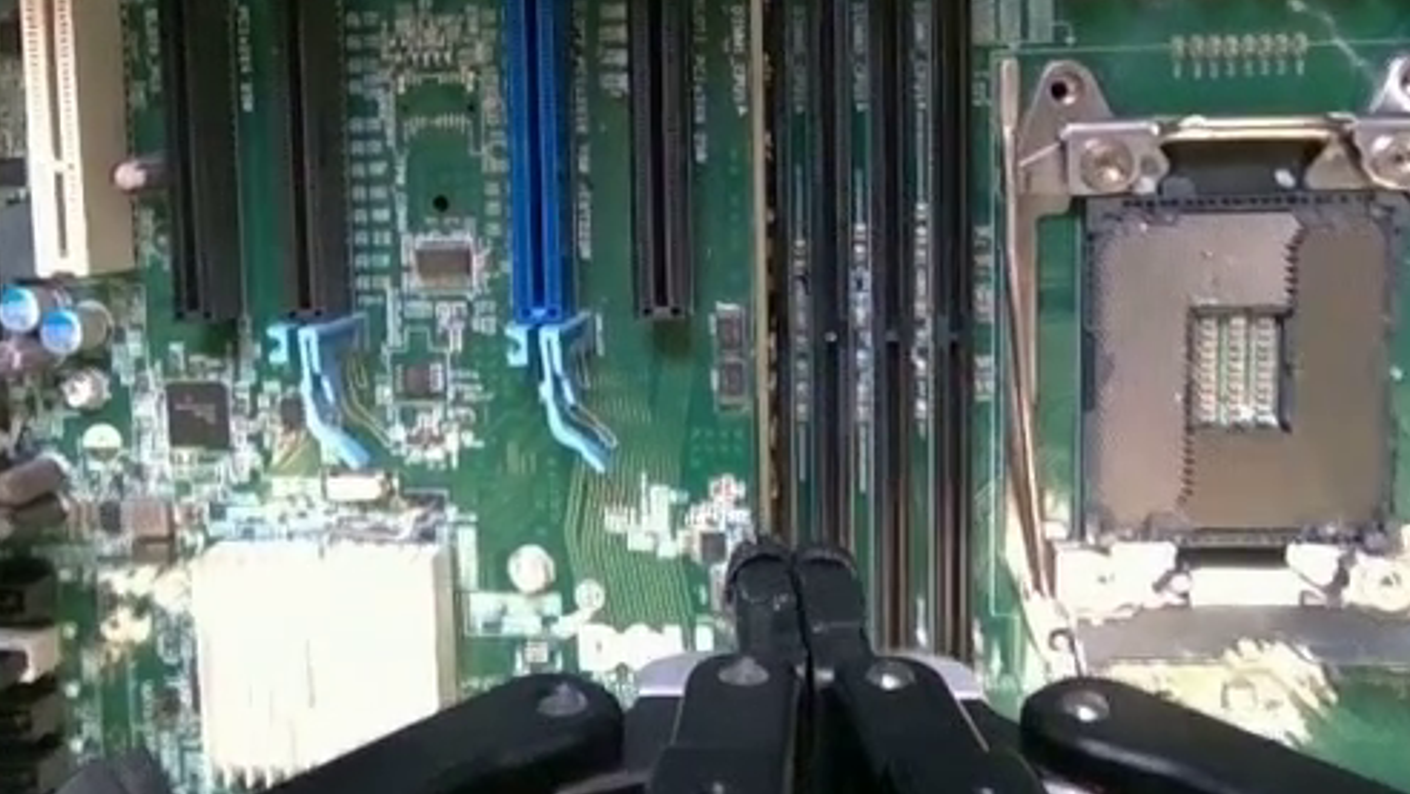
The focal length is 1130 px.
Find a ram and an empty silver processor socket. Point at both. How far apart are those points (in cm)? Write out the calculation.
Ram: at (780, 176), depth ~ 19.1 cm
Empty silver processor socket: at (1233, 351), depth ~ 18.7 cm
Offset across the image ~ 8.1 cm
Depth offset = 19.1 - 18.7 = 0.4 cm
Distance = sqrt(offset across the image**2 + depth offset**2) = sqrt(8.1**2 + 0.4**2) = 8.1 cm
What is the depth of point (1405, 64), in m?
0.18
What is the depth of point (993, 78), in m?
0.19
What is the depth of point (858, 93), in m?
0.19
